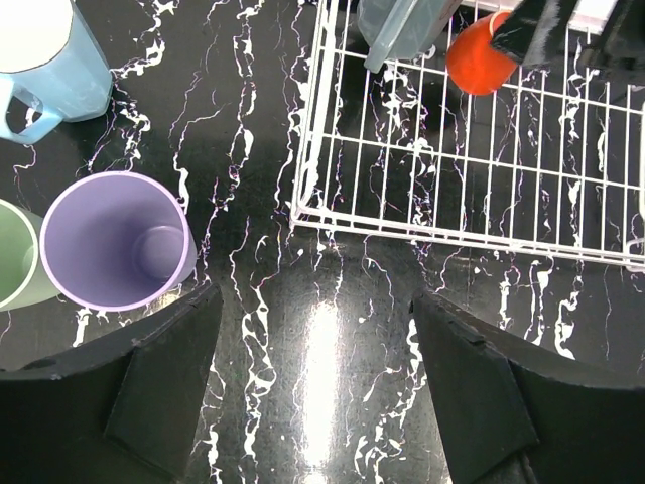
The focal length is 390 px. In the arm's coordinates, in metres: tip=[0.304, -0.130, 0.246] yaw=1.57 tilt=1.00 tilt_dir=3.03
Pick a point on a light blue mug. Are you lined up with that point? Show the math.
Light blue mug: at (50, 71)
Spot straight below the gripper: (279, 296)
Offset right in the image ≈ -0.167 m
Offset up in the image ≈ 0.152 m
Image right, in the arm's axes = (cos(yaw), sin(yaw)) = (cos(1.57), sin(1.57)) = (0.001, 1.000)
Image up, in the arm's axes = (-sin(yaw), cos(yaw)) = (-1.000, 0.001)
Move = offset right × image right + offset up × image up = -0.167 × (0.001, 1.000) + 0.152 × (-1.000, 0.001) = (-0.152, -0.167) m
Target = tip + move = (0.304, -0.130) + (-0.152, -0.167) = (0.152, -0.297) m
Length of the move = √((-0.152)² + (-0.167)²) = 0.226 m
Lined up (within 0.02 m)? 0.226 ≥ 0.02, so no
